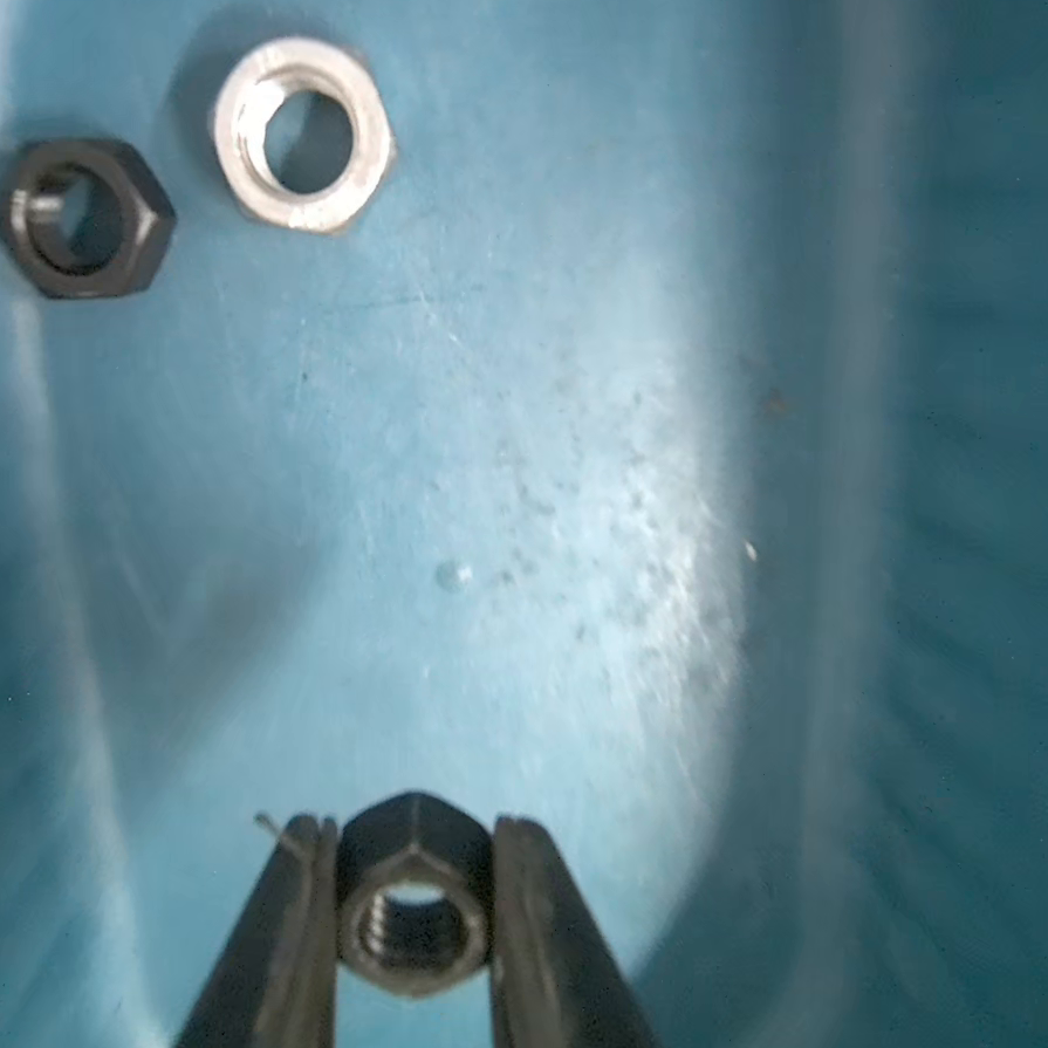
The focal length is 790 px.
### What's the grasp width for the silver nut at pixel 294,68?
24mm

